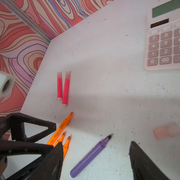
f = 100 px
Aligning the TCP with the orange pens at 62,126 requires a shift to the left.
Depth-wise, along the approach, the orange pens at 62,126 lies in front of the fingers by 0.15 meters.
